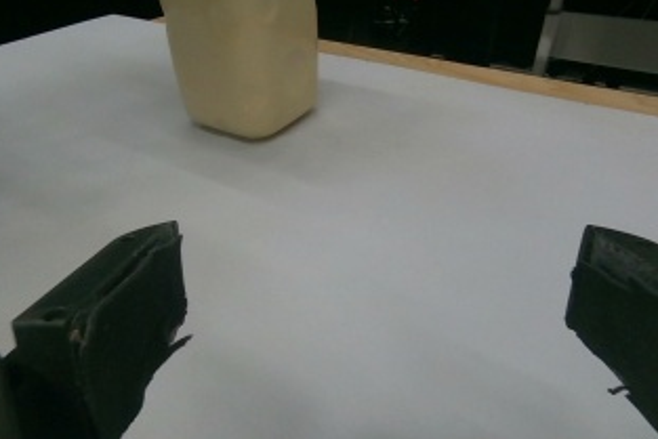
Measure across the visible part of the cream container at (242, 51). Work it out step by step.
Physical size: about 10.0 cm
Edges: (171, 55), (318, 55)
Size in pixels = 318 - 171 = 147 px
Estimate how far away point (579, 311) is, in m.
0.089
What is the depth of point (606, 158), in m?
0.294
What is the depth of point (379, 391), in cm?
16.8
